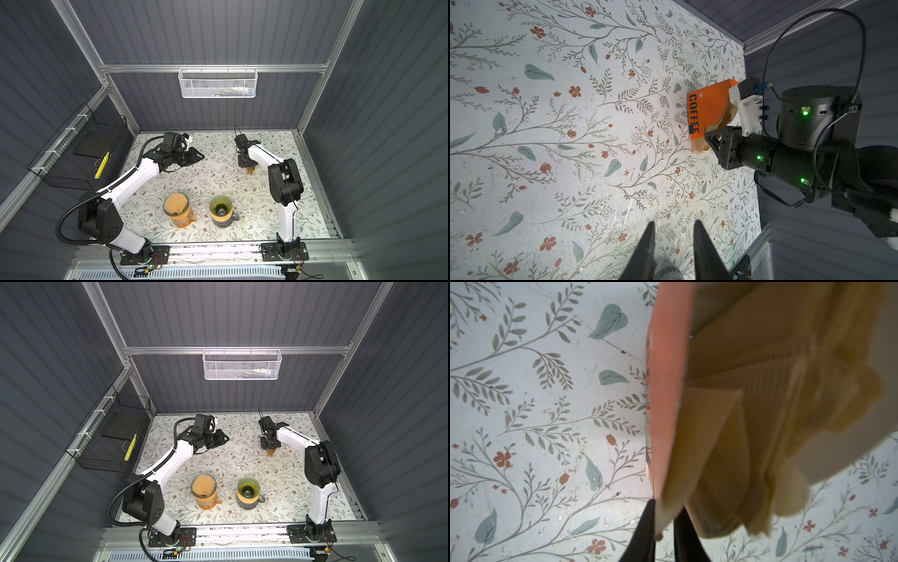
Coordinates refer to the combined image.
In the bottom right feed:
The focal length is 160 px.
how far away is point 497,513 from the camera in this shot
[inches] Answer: 5.2 inches.
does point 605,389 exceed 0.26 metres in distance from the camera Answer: No.
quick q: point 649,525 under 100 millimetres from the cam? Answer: Yes.
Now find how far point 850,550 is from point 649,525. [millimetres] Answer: 272 millimetres.
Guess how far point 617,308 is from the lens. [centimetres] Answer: 12.1 centimetres.
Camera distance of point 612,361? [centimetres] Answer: 12.6 centimetres.
